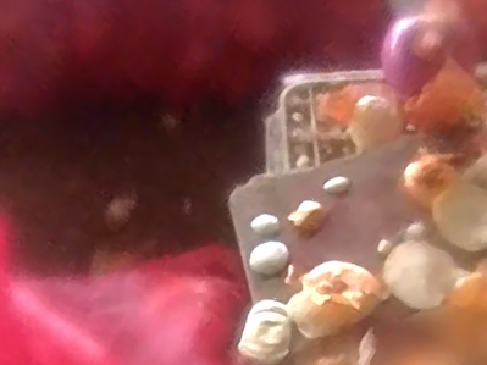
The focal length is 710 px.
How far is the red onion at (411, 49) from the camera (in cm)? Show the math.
Endpoints: (413, 13), (413, 96)
Real size ~ 7.0 cm
Size in pixels = 96 - 13 = 83 px
Distance from the camera = focal length * real size / size in pixels = 710 * 7.0 / 83 = 59.9 cm
